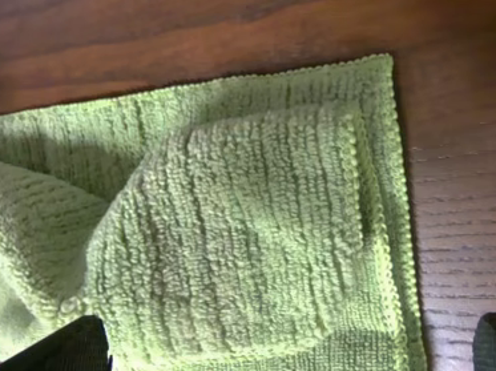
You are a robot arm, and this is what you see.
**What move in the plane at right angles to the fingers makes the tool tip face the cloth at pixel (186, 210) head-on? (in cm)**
Needs 3.2 cm left and 0.7 cm up to point at the cloth.

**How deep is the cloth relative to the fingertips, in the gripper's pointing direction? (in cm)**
5.2 cm forward.

